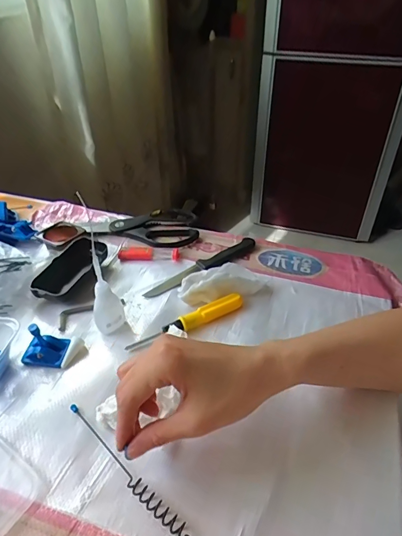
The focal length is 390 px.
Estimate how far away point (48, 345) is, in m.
0.39
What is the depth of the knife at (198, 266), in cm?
51.3
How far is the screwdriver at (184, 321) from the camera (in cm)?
43.4
